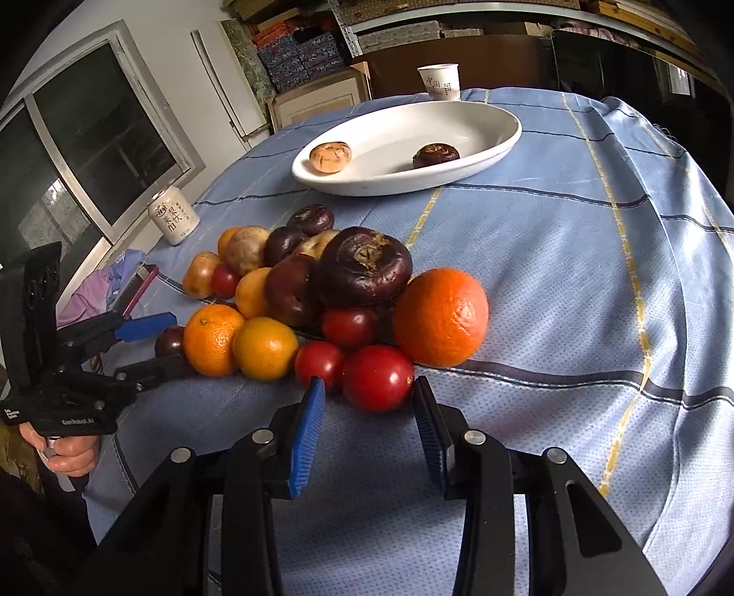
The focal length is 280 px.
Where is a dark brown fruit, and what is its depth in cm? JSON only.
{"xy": [363, 267], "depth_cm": 12.4}
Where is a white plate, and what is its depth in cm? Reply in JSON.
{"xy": [383, 139], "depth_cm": 32.1}
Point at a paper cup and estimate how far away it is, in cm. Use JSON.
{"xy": [439, 77], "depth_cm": 33.5}
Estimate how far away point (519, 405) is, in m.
0.106
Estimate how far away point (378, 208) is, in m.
0.228
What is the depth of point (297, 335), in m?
0.154
